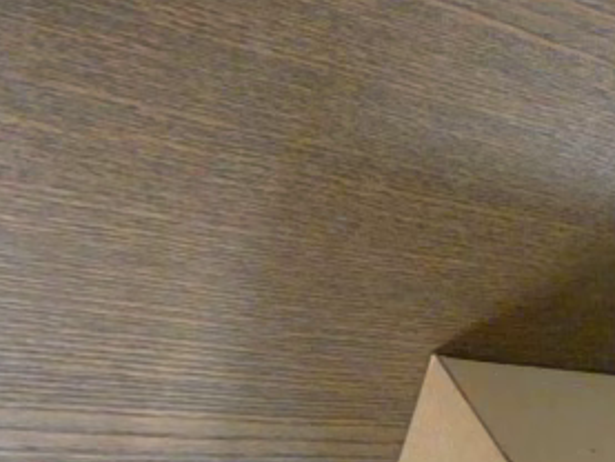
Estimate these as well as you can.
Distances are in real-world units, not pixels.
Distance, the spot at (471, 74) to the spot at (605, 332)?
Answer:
Roughly 108 mm in a straight line.
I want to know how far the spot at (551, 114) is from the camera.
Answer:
Maybe 218 mm.
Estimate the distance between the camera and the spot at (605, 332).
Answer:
About 249 mm.
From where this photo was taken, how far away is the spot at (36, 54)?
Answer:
I'd estimate 192 mm.
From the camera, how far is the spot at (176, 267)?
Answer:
The spot at (176, 267) sits about 217 mm away.
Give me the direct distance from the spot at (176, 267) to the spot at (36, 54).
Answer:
Straight line: 67 mm.
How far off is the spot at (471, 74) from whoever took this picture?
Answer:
About 211 mm from the camera.
